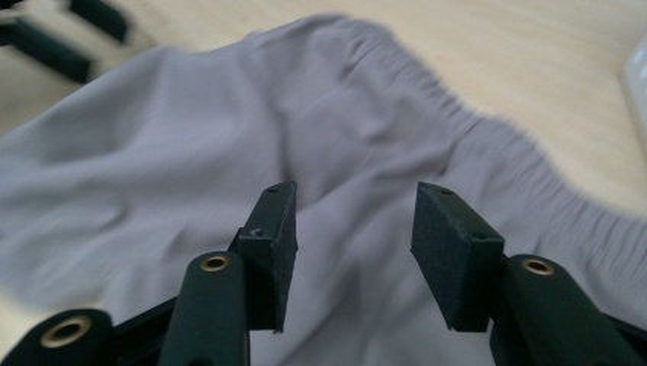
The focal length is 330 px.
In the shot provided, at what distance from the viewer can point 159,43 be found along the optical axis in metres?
0.301

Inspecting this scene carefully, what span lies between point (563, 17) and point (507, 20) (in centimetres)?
4.5

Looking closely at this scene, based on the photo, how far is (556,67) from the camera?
0.786 ft

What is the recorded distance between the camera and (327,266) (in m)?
0.162

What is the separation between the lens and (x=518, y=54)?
9.91 inches

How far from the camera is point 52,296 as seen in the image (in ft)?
0.544

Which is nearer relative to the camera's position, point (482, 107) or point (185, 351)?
point (185, 351)

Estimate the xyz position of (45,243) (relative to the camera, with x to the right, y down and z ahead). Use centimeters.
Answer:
(-15.1, 3.3, 17.9)

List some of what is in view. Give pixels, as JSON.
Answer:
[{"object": "cloth", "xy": [189, 153]}]

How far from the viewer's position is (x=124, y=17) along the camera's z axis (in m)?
0.221

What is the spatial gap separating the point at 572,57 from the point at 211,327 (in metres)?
0.304

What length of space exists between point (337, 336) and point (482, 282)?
8.4 centimetres

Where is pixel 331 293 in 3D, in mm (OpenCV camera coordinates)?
(4, 50, 151)

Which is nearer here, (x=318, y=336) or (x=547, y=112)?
(x=318, y=336)

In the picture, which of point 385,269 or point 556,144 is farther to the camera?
point 556,144

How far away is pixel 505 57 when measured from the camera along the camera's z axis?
251 millimetres

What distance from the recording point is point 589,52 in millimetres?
247

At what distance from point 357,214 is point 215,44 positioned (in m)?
0.213
